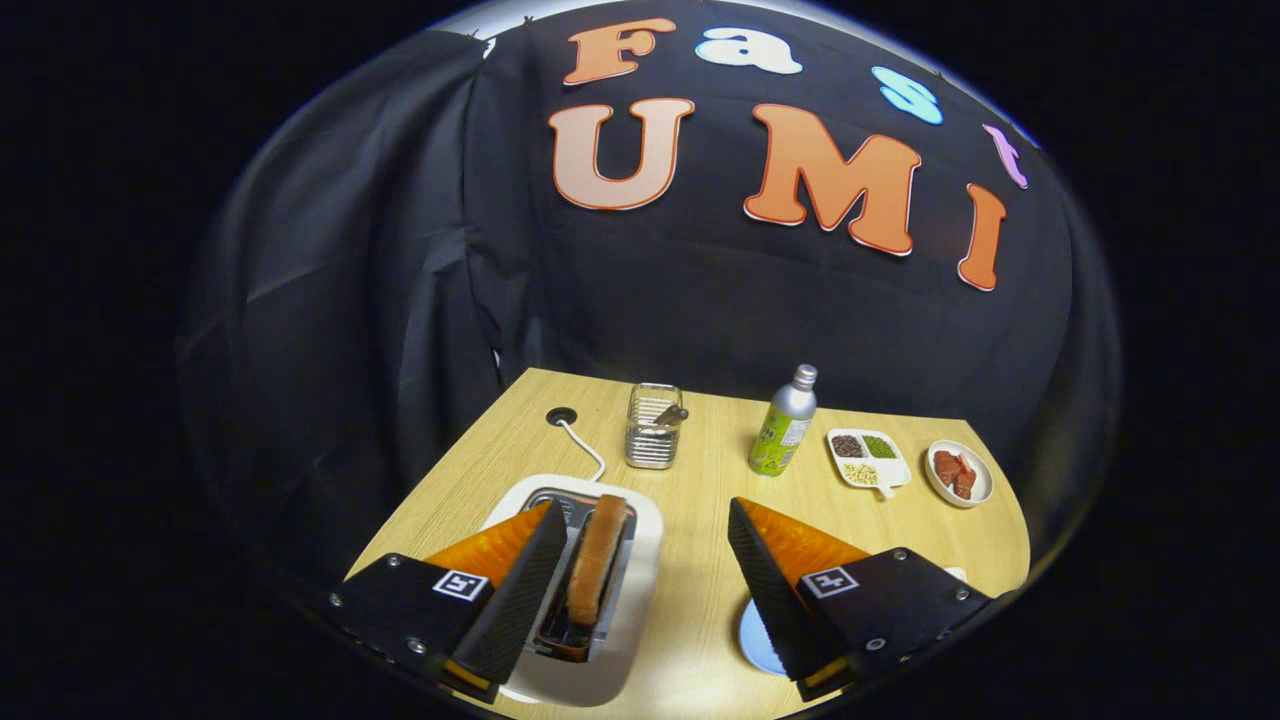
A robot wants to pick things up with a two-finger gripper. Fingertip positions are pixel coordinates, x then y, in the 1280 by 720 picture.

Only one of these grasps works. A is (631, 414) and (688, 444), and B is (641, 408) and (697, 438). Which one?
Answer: B

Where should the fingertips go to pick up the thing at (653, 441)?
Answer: [[646, 421], [690, 421]]

